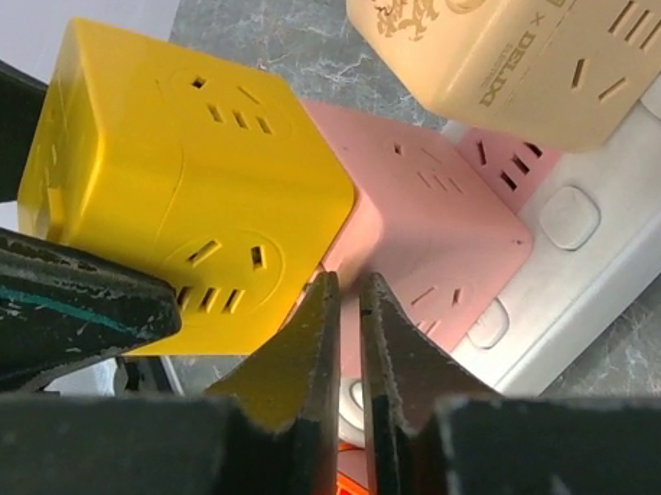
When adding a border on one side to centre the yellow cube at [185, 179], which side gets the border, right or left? Left
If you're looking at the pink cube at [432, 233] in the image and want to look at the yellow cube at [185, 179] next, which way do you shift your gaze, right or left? Left
